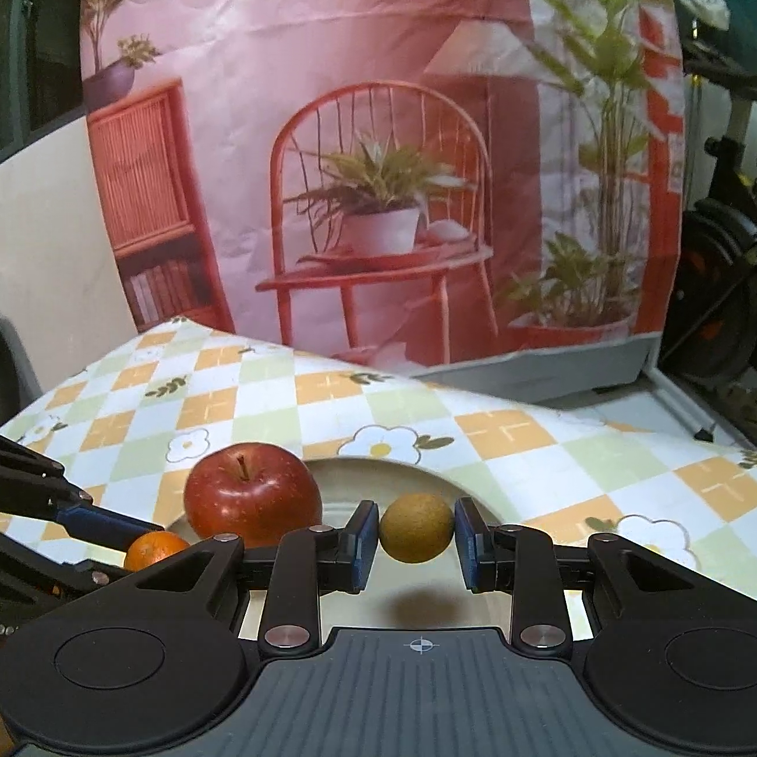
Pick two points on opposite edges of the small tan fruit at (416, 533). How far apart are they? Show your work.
True span ≈ 2.4 cm
Edges: (416, 494), (416, 562)
Apparent span = 562 − 494 = 68 px
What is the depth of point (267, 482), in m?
0.185
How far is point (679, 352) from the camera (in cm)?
107.5
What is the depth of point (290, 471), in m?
0.195
